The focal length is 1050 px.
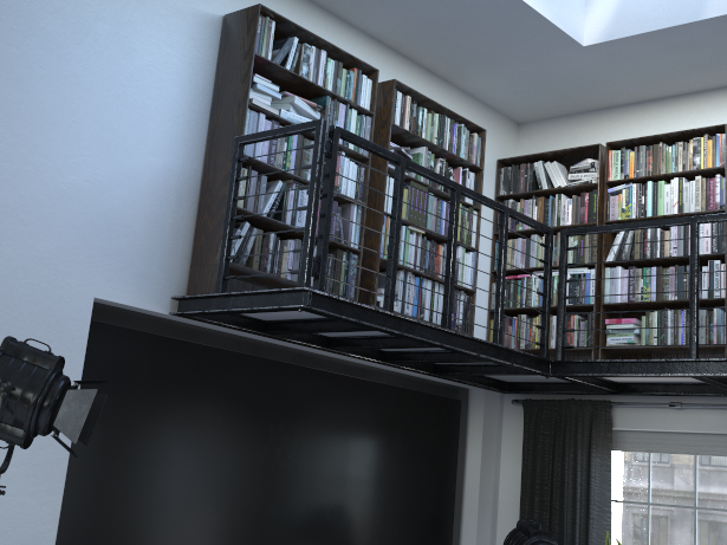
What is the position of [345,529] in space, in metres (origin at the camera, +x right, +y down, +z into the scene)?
(-0.11, 1.56, 6.51)

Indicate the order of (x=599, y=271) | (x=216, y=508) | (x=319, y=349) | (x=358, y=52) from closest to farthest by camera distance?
(x=216, y=508), (x=319, y=349), (x=358, y=52), (x=599, y=271)

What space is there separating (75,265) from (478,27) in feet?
9.90

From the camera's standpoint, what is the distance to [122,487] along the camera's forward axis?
5266mm

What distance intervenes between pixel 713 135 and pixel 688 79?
1.39 ft

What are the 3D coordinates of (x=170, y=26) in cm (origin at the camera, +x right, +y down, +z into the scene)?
(-103, -131, 552)

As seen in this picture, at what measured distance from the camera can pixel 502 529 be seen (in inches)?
296

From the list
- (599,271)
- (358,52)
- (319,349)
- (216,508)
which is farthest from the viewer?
(599,271)

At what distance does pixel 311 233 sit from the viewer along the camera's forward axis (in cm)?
489

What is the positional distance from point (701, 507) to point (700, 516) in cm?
6

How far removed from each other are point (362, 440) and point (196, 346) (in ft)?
4.89

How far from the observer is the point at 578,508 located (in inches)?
279

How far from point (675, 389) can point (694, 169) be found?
144 centimetres

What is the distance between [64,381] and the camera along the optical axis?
4002 mm

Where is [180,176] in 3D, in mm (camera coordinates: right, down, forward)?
(-967, -506, 5506)

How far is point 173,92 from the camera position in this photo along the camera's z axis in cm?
550

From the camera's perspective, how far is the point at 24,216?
15.7 feet

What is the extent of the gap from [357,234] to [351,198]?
0.72ft

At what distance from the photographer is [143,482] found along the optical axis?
5.37 meters

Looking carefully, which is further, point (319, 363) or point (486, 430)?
point (486, 430)

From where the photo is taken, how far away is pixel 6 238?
4.71 metres

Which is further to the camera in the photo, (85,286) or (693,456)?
(693,456)

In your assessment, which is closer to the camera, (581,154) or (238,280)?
(238,280)
